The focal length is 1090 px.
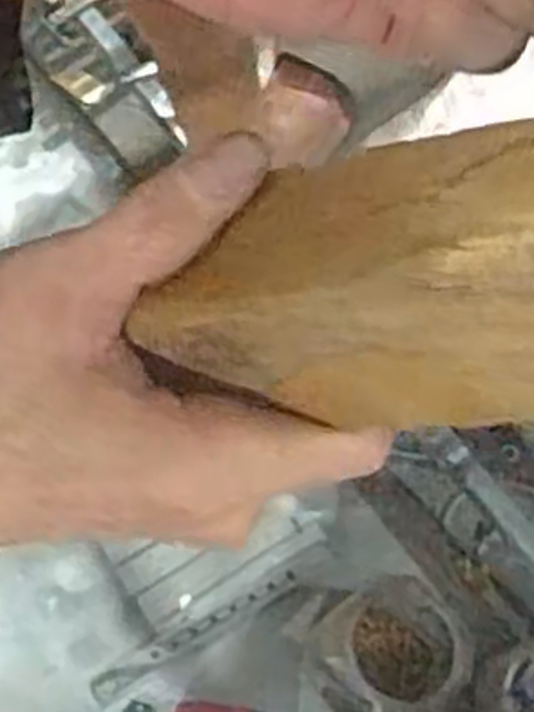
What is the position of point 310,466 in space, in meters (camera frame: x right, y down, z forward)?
(0.010, 0.026, 0.261)

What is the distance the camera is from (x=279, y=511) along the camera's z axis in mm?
1468

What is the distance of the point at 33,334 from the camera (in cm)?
25.2

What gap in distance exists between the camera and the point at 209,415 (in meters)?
0.255

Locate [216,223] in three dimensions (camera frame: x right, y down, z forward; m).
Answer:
(-0.012, -0.030, 0.252)

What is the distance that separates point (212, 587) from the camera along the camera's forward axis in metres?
1.437

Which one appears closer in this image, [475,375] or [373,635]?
[475,375]

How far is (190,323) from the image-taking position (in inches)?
9.71

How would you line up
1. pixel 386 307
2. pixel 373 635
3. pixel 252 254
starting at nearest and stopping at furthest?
pixel 386 307
pixel 252 254
pixel 373 635

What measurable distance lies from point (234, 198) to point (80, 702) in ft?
4.017

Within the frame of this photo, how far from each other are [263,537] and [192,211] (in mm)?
1254

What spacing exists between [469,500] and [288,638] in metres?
0.314

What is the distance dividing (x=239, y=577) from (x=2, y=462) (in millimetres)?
1215

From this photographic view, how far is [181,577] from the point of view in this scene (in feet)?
4.726

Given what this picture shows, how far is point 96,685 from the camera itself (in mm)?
1370

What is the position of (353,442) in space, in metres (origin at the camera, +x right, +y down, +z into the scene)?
(0.020, 0.021, 0.264)

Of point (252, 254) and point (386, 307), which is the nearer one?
point (386, 307)

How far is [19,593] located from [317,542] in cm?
40.0

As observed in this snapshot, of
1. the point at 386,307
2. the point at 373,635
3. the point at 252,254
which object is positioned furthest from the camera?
the point at 373,635

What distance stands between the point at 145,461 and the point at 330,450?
0.044 m

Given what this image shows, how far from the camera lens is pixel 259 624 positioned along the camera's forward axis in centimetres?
140.9

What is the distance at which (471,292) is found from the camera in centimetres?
20.3
